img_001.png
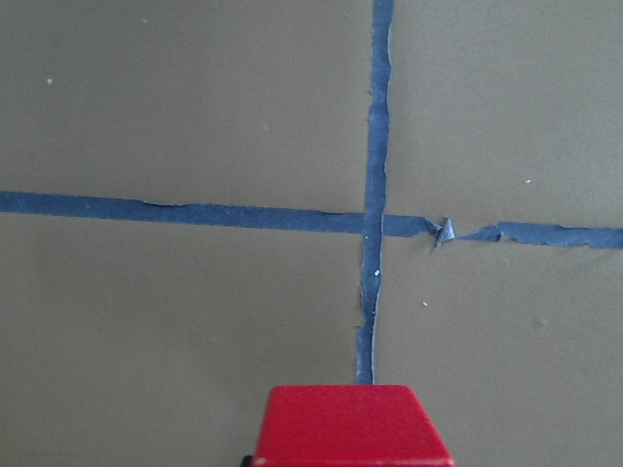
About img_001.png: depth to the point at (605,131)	22 cm
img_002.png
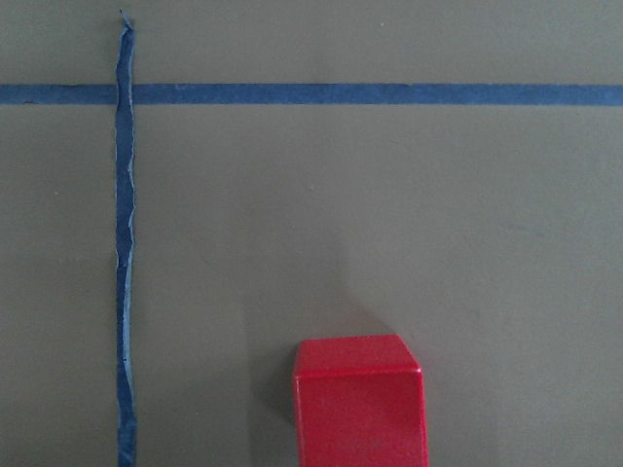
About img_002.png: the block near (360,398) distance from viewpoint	17 cm
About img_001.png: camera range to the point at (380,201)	22 cm
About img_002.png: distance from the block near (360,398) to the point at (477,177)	12 cm
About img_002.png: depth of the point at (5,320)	22 cm
